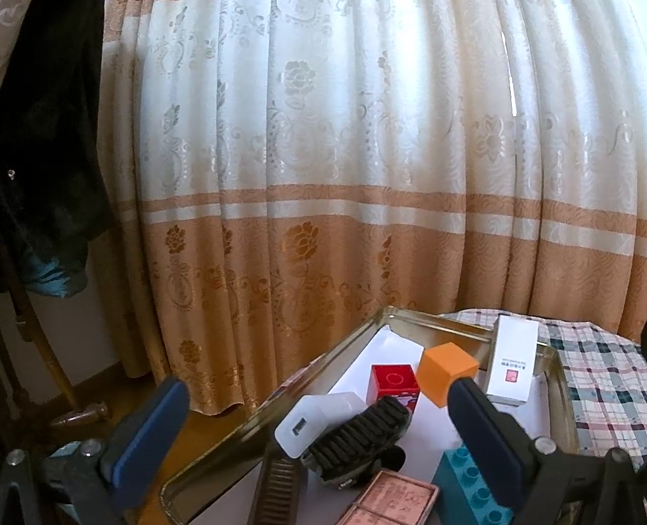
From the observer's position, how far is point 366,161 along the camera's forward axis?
19.87 inches

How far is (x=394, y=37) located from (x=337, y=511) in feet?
2.182

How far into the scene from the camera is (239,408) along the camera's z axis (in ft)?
3.236

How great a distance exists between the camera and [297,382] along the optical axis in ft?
0.653

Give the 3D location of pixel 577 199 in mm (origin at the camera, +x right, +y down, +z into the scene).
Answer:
(407, -113, 372)

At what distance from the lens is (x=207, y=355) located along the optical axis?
861 millimetres

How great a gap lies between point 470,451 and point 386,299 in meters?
0.479

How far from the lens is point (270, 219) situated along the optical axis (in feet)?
2.044

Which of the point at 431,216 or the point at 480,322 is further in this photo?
the point at 431,216

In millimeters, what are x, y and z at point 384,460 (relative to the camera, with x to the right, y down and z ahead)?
(38, 119, 159)

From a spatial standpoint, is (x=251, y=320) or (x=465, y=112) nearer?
(x=465, y=112)

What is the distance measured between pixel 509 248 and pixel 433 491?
43.3 cm

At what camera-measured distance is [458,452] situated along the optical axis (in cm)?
13.8

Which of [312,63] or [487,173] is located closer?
[487,173]

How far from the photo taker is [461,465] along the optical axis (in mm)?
129

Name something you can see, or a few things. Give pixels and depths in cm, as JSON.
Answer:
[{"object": "red box", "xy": [394, 382], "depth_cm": 20.9}, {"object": "white box", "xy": [513, 361], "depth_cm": 22.7}, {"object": "blue brick", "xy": [472, 501], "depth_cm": 10.5}, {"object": "orange cube", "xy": [446, 373], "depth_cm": 22.5}, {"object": "black brush", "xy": [357, 445], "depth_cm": 14.9}, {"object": "metal tray", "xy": [204, 463], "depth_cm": 13.3}]

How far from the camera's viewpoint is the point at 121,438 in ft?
0.198

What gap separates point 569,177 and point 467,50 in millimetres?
273
